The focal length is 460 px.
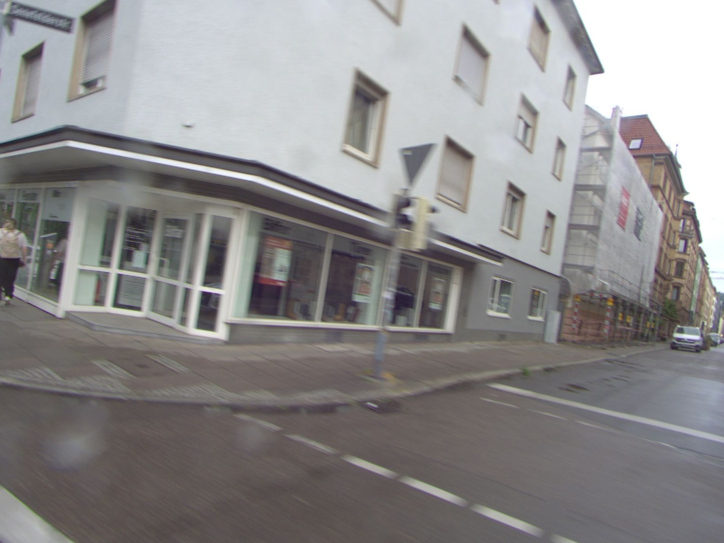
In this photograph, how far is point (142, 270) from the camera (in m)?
9.56

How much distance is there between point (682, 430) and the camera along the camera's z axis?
284 inches

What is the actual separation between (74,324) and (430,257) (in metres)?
8.49

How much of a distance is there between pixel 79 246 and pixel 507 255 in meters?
13.6

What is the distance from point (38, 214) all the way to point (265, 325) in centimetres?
655

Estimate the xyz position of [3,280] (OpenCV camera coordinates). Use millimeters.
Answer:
(-6796, 173, 8438)

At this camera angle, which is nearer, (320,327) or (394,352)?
(320,327)

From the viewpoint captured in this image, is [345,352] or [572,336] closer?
[345,352]

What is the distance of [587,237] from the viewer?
2371 cm

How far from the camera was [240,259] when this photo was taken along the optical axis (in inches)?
305

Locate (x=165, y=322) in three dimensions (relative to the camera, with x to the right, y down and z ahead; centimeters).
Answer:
(-358, 89, 818)

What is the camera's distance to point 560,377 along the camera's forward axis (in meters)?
11.5

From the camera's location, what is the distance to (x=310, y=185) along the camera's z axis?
762cm

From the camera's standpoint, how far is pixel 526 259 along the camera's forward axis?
60.6 ft

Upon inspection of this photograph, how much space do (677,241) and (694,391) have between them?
49.8 metres

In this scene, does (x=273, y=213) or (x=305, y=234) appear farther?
(x=305, y=234)

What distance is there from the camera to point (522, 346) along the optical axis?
649 inches

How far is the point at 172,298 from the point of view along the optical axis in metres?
9.76

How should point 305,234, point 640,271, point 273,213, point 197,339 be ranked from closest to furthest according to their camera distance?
point 197,339 < point 273,213 < point 305,234 < point 640,271

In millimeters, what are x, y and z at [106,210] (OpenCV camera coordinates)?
(-4882, -1119, 8608)

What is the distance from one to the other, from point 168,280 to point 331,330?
3617 mm

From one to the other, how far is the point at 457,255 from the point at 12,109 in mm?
12636

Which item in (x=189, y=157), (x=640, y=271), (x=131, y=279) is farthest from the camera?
(x=640, y=271)
